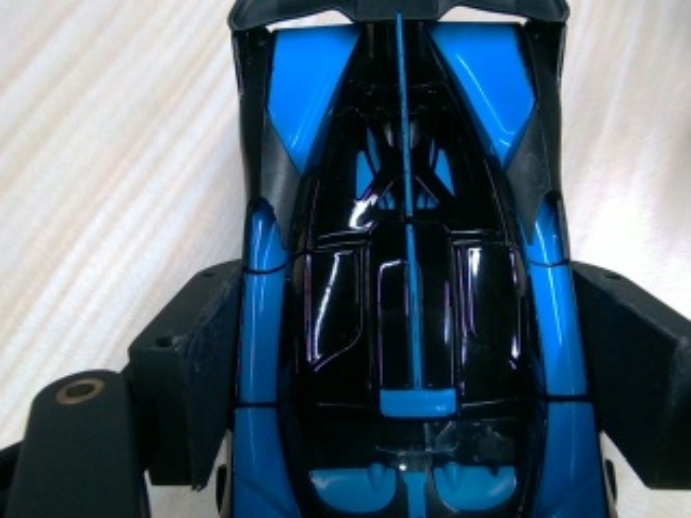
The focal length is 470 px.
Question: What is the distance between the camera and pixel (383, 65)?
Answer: 9 centimetres.

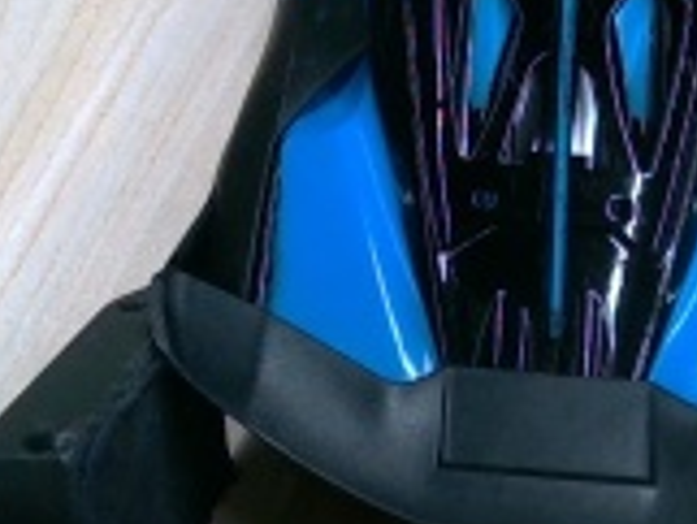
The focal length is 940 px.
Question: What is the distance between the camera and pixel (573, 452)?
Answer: 6 centimetres.

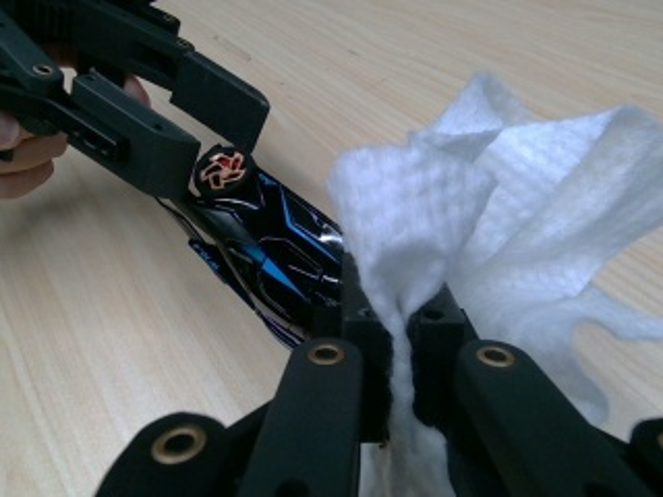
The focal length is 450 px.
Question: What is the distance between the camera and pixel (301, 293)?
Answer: 13 centimetres.

